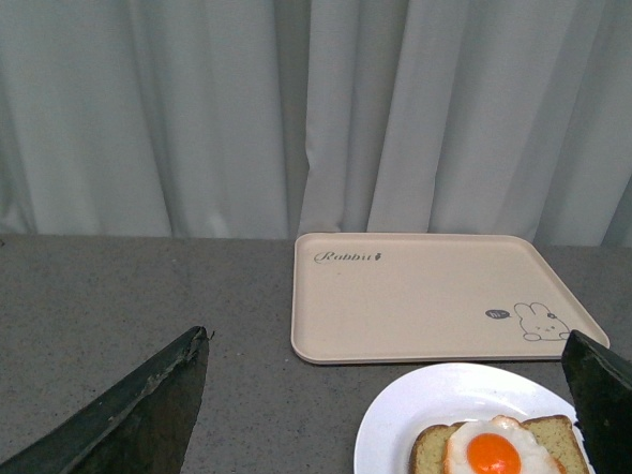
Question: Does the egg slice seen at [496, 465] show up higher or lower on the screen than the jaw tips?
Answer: lower

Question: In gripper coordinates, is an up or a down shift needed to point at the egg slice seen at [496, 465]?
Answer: down

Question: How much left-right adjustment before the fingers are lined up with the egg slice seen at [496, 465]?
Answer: 105 mm right

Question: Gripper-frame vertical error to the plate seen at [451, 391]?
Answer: 246 mm down

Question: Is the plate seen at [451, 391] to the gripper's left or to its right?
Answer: right

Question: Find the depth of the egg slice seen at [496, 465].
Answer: 317 mm

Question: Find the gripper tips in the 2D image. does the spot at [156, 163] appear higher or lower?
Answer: higher

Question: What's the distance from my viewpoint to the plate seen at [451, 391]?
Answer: 412 mm

